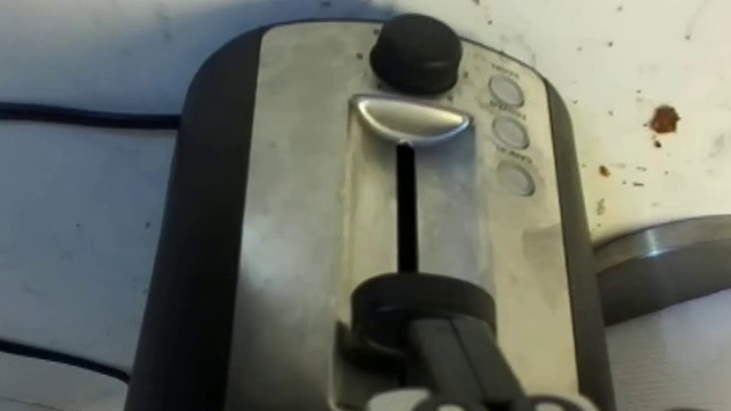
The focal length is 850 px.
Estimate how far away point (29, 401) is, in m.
0.520
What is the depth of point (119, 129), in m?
0.347
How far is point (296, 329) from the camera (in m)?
0.204
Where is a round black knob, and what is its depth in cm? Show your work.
Position in the image: (419, 48)
Opposite edges: (373, 47), (459, 62)
Size in the image = √((459 − 373)² + (62 − 47)²) = 87 px
Actual size ≈ 2.7 cm
Depth = focal length × actual size / size in the image = 850 × 2.7 / 87 = 26.4 cm
